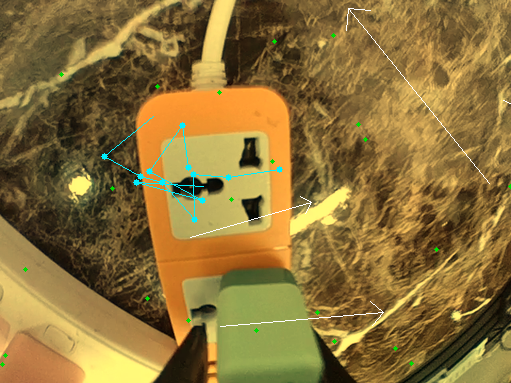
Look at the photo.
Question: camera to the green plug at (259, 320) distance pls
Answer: 7.0cm

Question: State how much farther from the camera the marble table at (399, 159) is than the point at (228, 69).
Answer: 2.4cm

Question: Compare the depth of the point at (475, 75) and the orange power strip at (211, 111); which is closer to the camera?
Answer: the orange power strip at (211, 111)

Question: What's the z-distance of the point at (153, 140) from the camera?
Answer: 8.0cm

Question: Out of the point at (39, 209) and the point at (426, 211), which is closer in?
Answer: the point at (39, 209)

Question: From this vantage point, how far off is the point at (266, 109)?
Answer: 8.2cm

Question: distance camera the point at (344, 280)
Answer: 14.4cm

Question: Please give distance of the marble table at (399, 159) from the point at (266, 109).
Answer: 9.0cm

